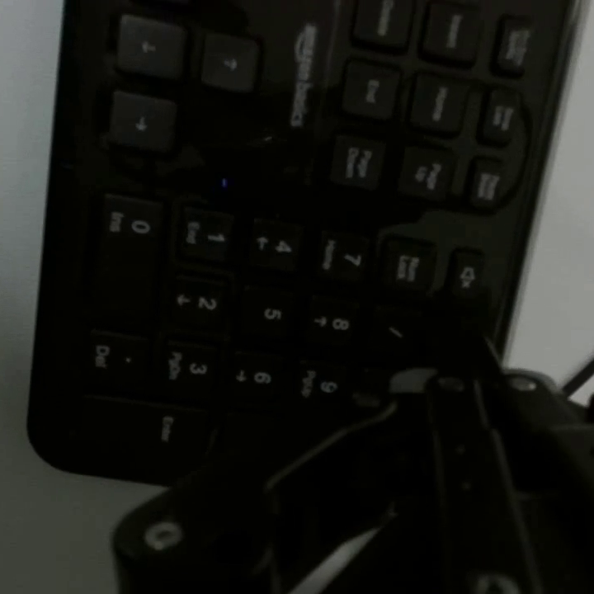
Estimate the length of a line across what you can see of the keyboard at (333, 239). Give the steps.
Physical size ≈ 13.6 cm
Endpoints: (45, 214), (524, 256)
Size in the image = sqrt((524 - 45)^2 + (256 - 214)^2) = 481 px
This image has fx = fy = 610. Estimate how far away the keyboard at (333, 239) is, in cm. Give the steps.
Depth = focal length * physical size / size in the image = 610 * 13.6 / 481 = 17.2 cm
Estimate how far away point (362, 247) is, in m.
0.171
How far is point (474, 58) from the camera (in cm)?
16.6
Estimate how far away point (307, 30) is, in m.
0.161
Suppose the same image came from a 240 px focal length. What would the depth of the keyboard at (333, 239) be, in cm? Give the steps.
Depth = focal length * physical size / size in the image = 240 * 13.6 / 481 = 6.8 cm
